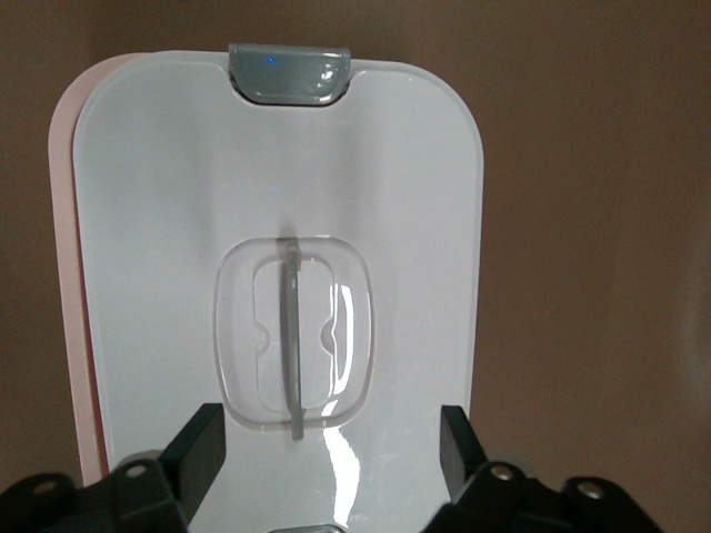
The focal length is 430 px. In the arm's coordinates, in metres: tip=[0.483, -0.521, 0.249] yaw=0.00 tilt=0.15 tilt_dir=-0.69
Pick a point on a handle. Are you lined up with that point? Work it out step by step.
Handle: at (294, 339)
Where the gripper would land: (323, 344)
Gap right in the picture ≈ -0.017 m
Gap up in the picture ≈ 0.004 m
Picture right, in the arm's axes = (cos(yaw), sin(yaw)) = (cos(0.00), sin(0.00)) = (1.000, 0.000)
Picture up, in the arm's axes = (-sin(yaw), cos(yaw)) = (0.000, 1.000)
Move = gap right * picture right + gap up * picture up = -0.017 * (1.000, 0.000) + 0.004 * (0.000, 1.000) = (-0.017, 0.004) m
New position = tip + move = (0.483, -0.521) + (-0.017, 0.004) = (0.466, -0.517) m
Length of the move = sqrt((-0.017)^2 + 0.004^2) = 0.017 m
Lined up (within 0.02 m)? 0.017 < 0.02, so yes
